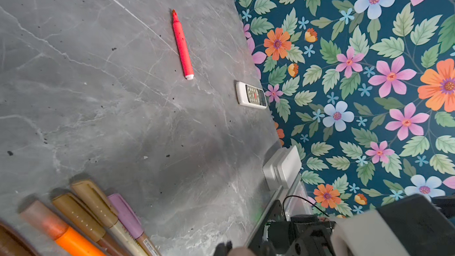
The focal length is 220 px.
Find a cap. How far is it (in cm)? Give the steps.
Position in the image: (128, 219)
Edges: (111, 194), (140, 235)
Apparent size = √((140 - 111)² + (235 - 194)²) = 50 px
Physical size ≈ 5.8 cm
Distance = focal length · physical size / apparent size = 220 · 5.8 / 50 = 25.5 cm
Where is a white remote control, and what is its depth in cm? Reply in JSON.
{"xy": [251, 96], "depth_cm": 57.4}
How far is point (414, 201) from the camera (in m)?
0.10
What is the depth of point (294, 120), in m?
0.75
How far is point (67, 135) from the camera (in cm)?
23.2
